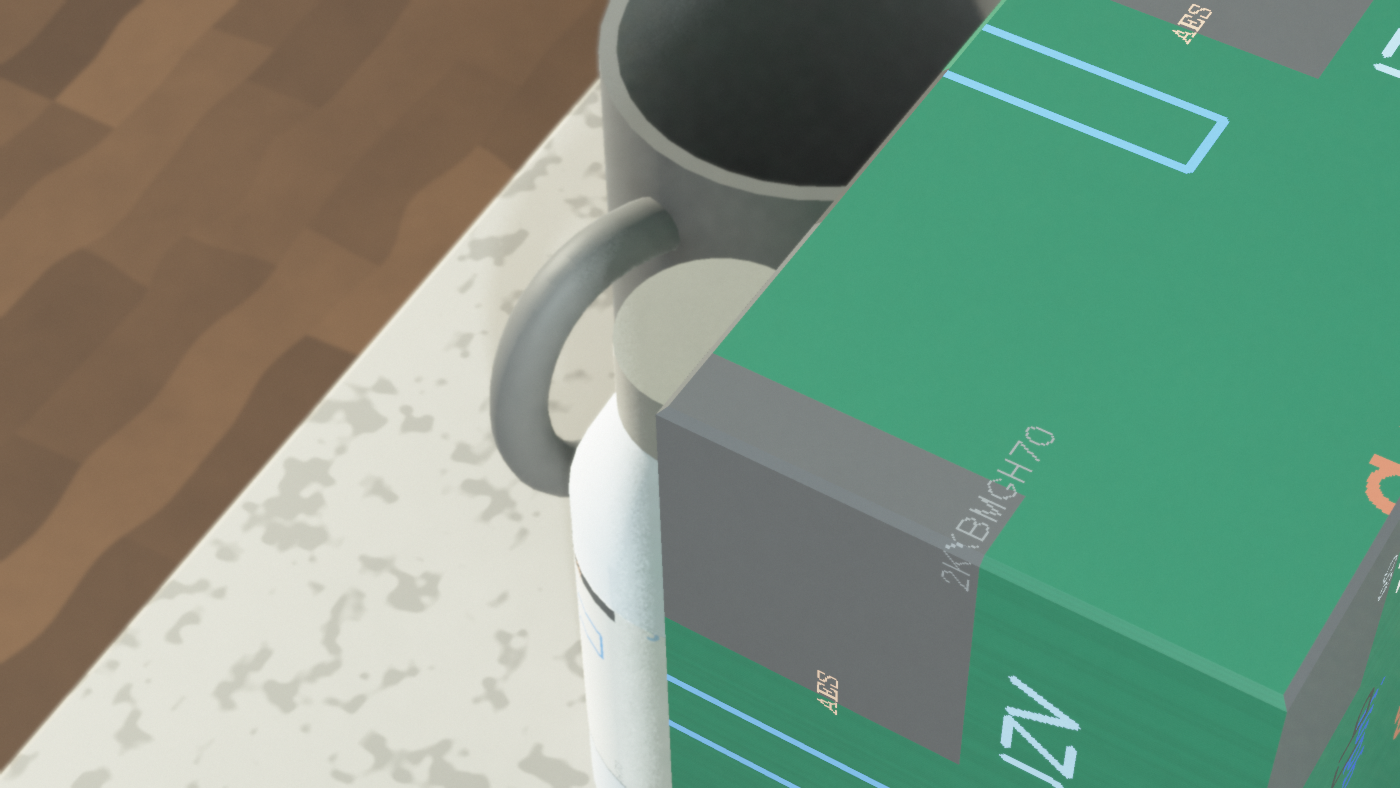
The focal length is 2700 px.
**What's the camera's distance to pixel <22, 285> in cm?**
180.3 centimetres

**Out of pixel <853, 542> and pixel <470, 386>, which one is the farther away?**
pixel <470, 386>

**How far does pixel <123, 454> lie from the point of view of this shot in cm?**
170.5 centimetres

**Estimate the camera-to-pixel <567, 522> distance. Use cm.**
49.4 centimetres

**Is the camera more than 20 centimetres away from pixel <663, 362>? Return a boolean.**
true

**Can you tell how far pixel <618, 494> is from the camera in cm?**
39.1 centimetres

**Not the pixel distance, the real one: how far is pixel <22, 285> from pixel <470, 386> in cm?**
135.1 centimetres

